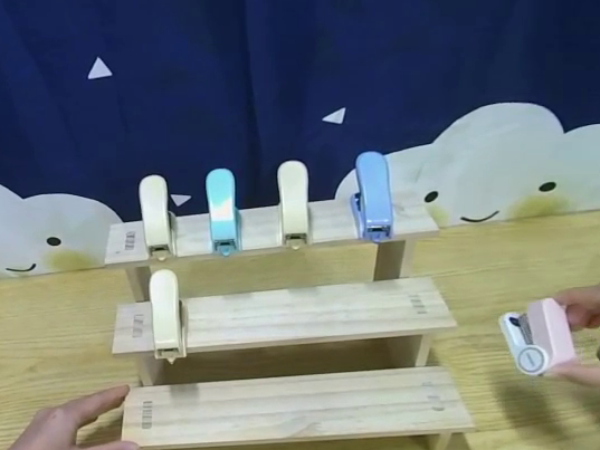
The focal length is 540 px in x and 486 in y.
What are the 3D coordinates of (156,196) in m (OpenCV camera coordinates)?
(-0.125, -0.029, 0.464)

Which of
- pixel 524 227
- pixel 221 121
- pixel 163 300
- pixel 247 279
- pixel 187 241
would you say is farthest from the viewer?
pixel 524 227

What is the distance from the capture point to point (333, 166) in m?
0.659

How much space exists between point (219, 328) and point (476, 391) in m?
0.257

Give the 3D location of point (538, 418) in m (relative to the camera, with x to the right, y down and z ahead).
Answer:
(0.207, 0.194, 0.534)

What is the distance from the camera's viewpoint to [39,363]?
565mm

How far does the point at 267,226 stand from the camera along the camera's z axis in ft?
1.637

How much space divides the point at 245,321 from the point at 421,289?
6.31 inches

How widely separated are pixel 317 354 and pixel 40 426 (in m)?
0.297

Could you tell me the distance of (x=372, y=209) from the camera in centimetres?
47.2

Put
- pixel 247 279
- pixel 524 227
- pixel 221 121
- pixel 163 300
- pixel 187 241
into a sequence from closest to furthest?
1. pixel 163 300
2. pixel 187 241
3. pixel 221 121
4. pixel 247 279
5. pixel 524 227

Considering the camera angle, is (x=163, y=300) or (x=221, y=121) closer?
(x=163, y=300)

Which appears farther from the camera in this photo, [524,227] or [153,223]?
[524,227]

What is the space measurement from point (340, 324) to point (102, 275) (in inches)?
14.62

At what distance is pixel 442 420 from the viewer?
0.472m

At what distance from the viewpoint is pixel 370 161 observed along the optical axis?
1.597 ft

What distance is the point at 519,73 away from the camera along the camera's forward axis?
61.8 centimetres

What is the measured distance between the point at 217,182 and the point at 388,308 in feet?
0.634

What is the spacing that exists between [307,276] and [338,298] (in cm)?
19.9

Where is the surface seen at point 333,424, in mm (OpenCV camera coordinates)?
(28, 186, 457)

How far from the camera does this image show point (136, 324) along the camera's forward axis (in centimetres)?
47.5

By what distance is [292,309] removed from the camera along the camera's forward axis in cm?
48.9
